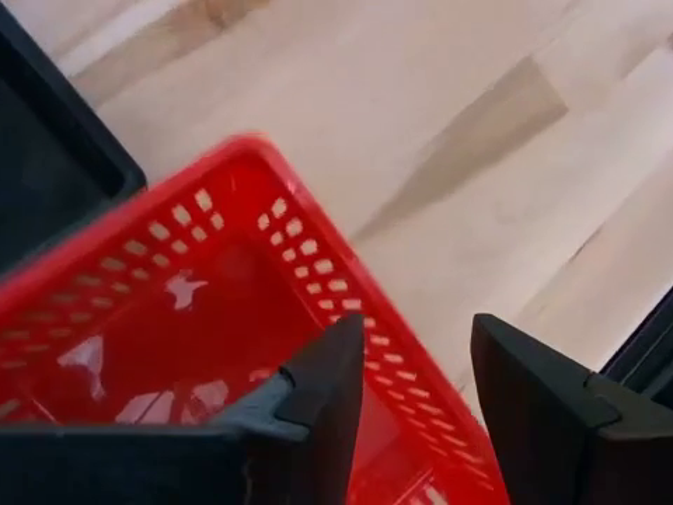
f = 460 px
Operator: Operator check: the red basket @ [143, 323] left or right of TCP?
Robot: Left
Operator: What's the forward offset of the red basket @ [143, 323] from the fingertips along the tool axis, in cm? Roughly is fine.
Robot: About 4cm
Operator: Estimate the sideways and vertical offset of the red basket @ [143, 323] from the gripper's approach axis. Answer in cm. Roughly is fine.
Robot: Left by 9cm, down by 2cm
